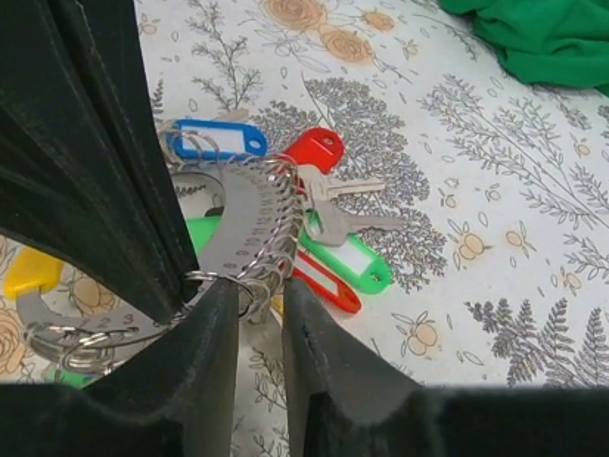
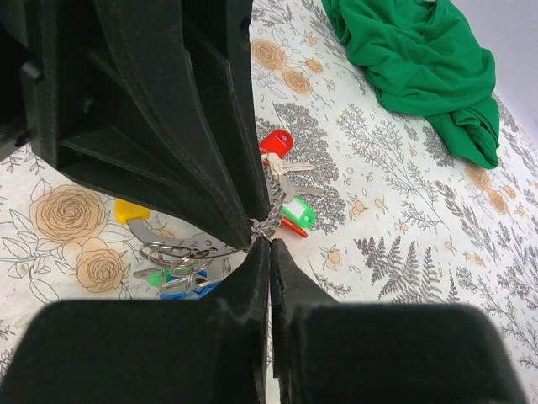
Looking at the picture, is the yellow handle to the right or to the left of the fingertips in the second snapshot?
left
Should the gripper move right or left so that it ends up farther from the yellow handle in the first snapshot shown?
right
